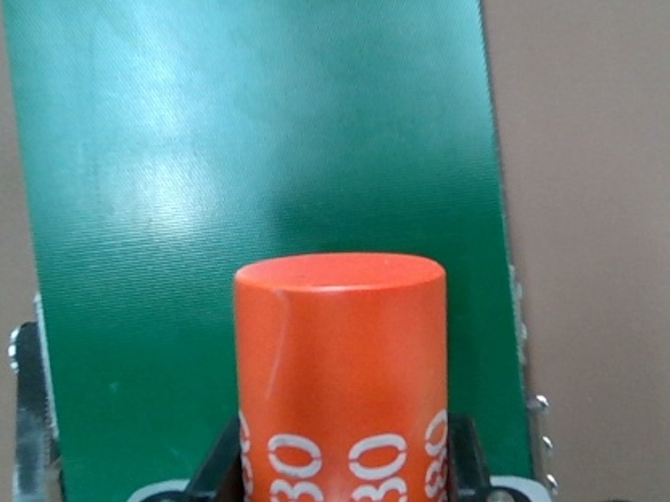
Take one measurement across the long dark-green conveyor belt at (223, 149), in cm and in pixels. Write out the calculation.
Actual size ≈ 14.7 cm
Edge pixels: (26, 174), (492, 117)
Size in the image = √((492 − 26)² + (174 − 117)²) = 469 px
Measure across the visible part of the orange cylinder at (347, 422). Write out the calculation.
Actual size ≈ 4.1 cm
Edge pixels: (242, 424), (444, 421)
Size in the image = √((444 − 242)² + (424 − 421)²) = 202 px
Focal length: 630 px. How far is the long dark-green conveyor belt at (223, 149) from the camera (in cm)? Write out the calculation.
Distance = focal length × actual size / size in the image = 630 × 14.7 / 469 = 19.7 cm
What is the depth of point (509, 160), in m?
0.27
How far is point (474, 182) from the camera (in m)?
0.20
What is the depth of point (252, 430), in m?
0.12
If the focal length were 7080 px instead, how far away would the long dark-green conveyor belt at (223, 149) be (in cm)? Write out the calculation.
Distance = focal length × actual size / size in the image = 7080 × 14.7 / 469 = 221.9 cm
